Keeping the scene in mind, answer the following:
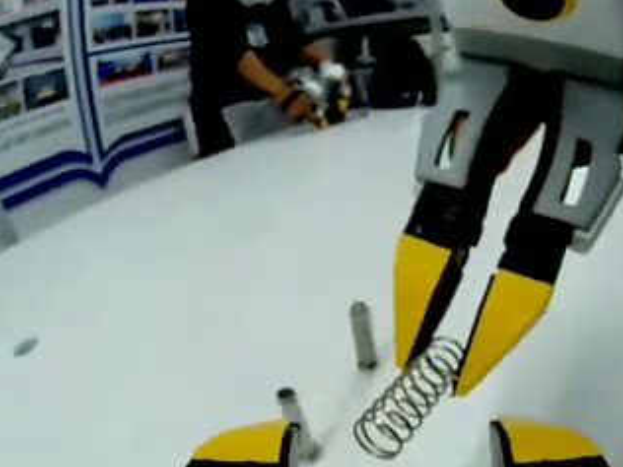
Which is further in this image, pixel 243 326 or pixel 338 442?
pixel 243 326

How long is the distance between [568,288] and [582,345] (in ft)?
0.288

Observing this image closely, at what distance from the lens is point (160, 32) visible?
223.3 centimetres

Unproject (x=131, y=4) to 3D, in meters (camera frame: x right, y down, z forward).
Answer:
(-1.119, -1.300, 2.028)

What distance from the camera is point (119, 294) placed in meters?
0.512

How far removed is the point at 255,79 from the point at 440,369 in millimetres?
1393

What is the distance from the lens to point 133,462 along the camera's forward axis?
10.02 inches

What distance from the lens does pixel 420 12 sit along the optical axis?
1.941m

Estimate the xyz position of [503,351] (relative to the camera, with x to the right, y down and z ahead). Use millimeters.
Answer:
(61, 39, 122)

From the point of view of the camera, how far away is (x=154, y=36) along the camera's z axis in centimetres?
221.3

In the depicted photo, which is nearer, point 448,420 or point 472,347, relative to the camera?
point 472,347

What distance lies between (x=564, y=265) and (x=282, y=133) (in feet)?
4.246

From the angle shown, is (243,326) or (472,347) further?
(243,326)

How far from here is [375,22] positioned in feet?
6.971

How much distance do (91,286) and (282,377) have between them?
37.5 cm

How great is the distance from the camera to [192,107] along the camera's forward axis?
59.49 inches

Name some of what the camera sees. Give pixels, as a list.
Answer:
- spring [409,397]

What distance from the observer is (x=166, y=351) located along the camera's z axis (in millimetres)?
380
